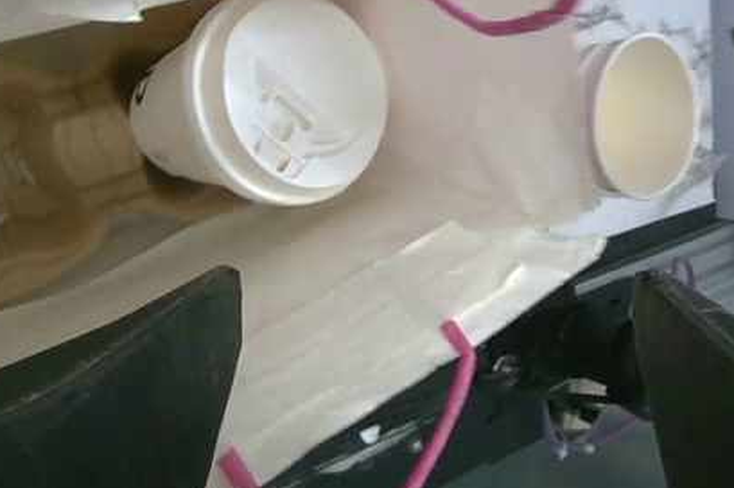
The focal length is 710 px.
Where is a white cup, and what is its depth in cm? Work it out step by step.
Position in the image: (266, 108)
Endpoints: (194, 33), (347, 185)
Apparent size = sqrt((347 - 194)^2 + (185 - 33)^2) = 216 px
Actual size: about 8.2 cm
Depth = focal length * actual size / apparent size = 710 * 8.2 / 216 = 27.0 cm
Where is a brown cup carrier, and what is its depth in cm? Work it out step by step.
Position in the image: (18, 165)
Endpoints: (19, 65), (68, 271)
Apparent size = sqrt((68 - 19)^2 + (271 - 65)^2) = 212 px
Actual size: about 9.7 cm
Depth = focal length * actual size / apparent size = 710 * 9.7 / 212 = 32.5 cm
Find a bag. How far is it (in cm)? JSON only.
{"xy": [436, 237], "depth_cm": 26.1}
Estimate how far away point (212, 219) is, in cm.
36.6
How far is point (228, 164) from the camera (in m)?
0.266
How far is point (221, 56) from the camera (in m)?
0.258
